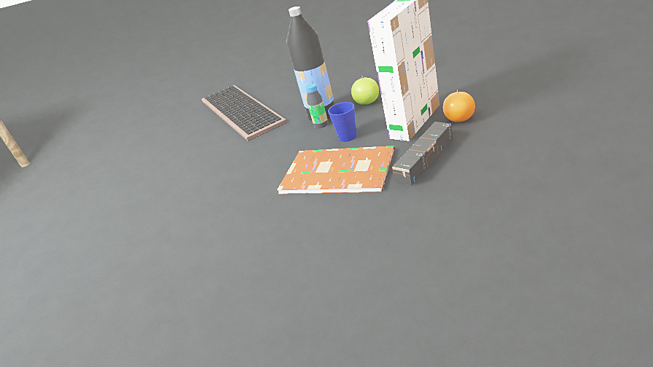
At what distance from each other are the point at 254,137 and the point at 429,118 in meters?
0.497

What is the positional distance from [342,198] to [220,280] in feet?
1.028

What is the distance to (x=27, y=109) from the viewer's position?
218.4 centimetres

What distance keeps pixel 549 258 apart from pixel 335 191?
1.530ft

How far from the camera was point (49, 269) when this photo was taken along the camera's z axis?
1.123m

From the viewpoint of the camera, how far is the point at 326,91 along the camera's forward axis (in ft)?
4.554

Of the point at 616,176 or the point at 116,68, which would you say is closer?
the point at 616,176

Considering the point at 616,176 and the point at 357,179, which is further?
the point at 357,179

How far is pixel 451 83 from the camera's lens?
1.426m

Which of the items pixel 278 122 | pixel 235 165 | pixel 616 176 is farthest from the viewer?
pixel 278 122

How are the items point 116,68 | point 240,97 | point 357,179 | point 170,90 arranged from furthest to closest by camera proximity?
point 116,68
point 170,90
point 240,97
point 357,179

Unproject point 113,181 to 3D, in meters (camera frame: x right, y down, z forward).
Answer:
(-0.608, -0.005, 1.412)

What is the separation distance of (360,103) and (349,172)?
35.2 centimetres

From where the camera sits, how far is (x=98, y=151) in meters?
1.613

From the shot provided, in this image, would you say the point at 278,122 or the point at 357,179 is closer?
the point at 357,179

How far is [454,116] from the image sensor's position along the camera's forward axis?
120.6cm

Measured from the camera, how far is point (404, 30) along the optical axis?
1.114 meters

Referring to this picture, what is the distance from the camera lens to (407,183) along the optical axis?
1070 mm

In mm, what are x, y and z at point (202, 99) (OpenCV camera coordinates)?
(-439, -297, 1750)

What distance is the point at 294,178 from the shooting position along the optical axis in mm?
1180

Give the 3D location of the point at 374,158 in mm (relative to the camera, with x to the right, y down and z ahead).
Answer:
(114, -59, 1168)

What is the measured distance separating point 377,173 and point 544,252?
1.326ft

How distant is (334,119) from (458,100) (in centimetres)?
30.6
